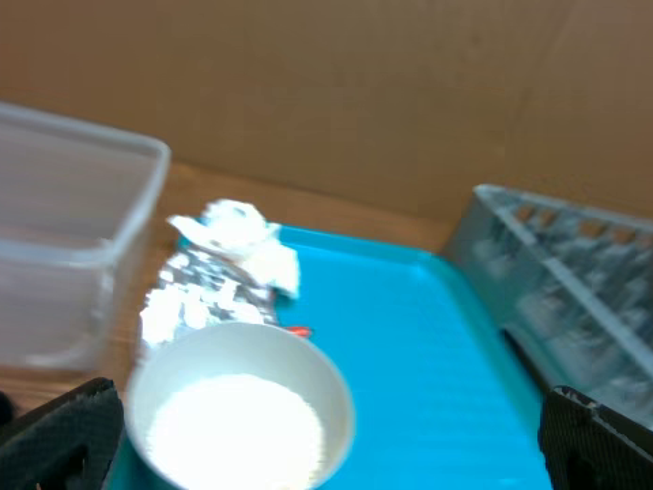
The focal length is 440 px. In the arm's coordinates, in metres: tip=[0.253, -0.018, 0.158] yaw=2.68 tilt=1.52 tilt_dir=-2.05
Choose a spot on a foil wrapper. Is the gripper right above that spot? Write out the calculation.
Foil wrapper: pixel (204, 293)
Spot straight below the gripper: below the picture
Offset right in the picture ≈ -0.055 m
Offset up in the picture ≈ 0.191 m
Picture right, in the arm's axes = (cos(yaw), sin(yaw)) = (cos(2.68), sin(2.68)) = (-0.895, 0.445)
Picture up, in the arm's axes = (-sin(yaw), cos(yaw)) = (-0.445, -0.895)
Move = offset right × picture right + offset up × picture up = -0.055 × (-0.895, 0.445) + 0.191 × (-0.445, -0.895) = (-0.036, -0.195) m
New position = tip + move = (0.253, -0.018) + (-0.036, -0.195) = (0.217, -0.213) m
Distance to move = √((-0.036)² + (-0.195)²) = 0.198 m
Lined up (within 0.02 m)? 0.198 ≥ 0.02, so no
